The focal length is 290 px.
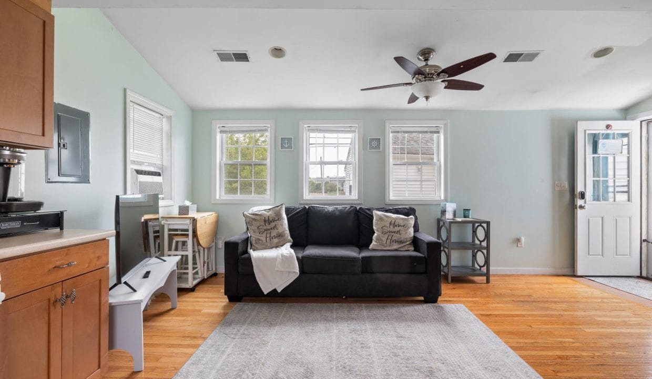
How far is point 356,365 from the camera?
69.8 inches

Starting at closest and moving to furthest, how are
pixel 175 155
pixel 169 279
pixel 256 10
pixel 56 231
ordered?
pixel 56 231 → pixel 256 10 → pixel 169 279 → pixel 175 155

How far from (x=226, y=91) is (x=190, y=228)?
5.25 ft

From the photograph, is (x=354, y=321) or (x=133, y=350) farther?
(x=354, y=321)

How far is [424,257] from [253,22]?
8.34 ft

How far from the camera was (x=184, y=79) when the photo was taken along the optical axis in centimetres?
317

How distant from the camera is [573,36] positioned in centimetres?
245

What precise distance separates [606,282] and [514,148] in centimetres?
184

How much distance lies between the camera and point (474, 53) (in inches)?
104

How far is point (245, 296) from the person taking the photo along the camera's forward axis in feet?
9.64

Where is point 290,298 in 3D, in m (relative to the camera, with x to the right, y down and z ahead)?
(-0.35, 1.08, 2.91)

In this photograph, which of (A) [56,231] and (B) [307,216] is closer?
(A) [56,231]

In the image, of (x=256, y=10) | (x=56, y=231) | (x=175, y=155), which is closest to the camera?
(x=56, y=231)

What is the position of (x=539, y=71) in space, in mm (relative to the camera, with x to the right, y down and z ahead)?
(2155, -1188, 2961)

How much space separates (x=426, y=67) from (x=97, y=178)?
107 inches

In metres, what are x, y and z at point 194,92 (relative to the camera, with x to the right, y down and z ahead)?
(-1.54, -1.14, 3.43)

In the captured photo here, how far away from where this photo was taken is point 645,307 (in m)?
2.70

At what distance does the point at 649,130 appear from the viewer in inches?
141

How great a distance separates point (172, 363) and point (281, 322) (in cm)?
80

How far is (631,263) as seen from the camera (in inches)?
141

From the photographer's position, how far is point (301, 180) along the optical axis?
379 centimetres

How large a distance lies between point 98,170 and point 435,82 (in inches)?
106

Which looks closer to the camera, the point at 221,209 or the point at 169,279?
the point at 169,279
